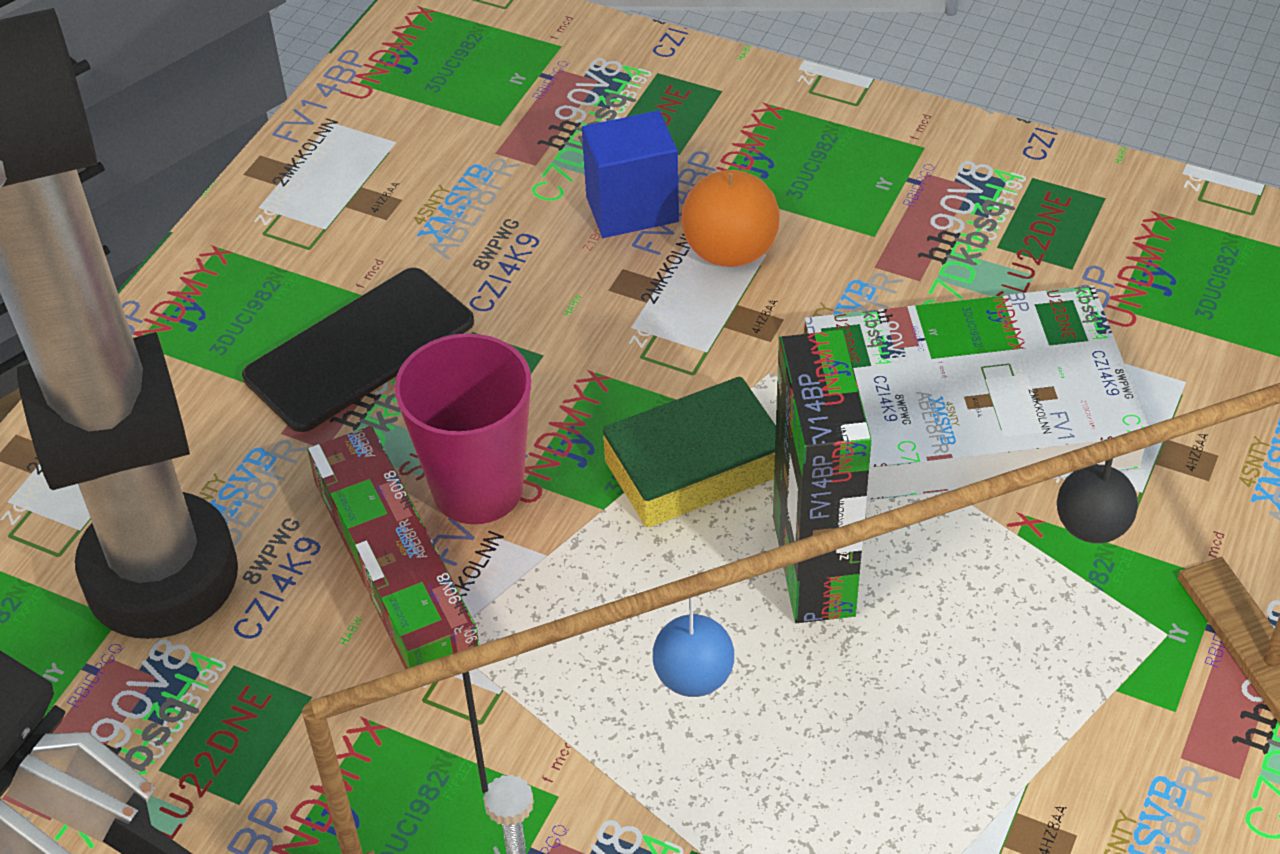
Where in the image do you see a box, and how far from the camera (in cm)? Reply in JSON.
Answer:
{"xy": [391, 549], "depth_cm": 125.6}

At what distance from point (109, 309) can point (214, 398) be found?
1.085 ft

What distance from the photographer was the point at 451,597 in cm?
123.0

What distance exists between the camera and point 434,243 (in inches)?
58.62

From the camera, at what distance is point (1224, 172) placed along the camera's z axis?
289.2 centimetres

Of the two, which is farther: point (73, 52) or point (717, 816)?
point (73, 52)

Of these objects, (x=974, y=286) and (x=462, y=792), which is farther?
(x=974, y=286)

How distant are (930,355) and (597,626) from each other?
1.648 ft

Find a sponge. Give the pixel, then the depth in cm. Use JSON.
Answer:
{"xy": [692, 451], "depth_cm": 130.5}

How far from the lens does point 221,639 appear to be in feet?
4.139

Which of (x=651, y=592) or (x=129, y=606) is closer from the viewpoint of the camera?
(x=651, y=592)

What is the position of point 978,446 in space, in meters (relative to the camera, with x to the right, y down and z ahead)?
(0.217, 0.013, 1.301)

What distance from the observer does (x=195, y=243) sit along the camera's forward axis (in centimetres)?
149.6

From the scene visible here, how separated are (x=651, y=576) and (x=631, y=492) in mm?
60

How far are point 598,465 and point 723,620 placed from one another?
0.151 meters

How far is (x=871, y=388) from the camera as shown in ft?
4.383

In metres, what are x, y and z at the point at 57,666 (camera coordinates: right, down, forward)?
(-0.360, 0.148, 1.252)

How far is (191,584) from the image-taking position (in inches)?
49.08

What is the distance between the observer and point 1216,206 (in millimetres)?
1491
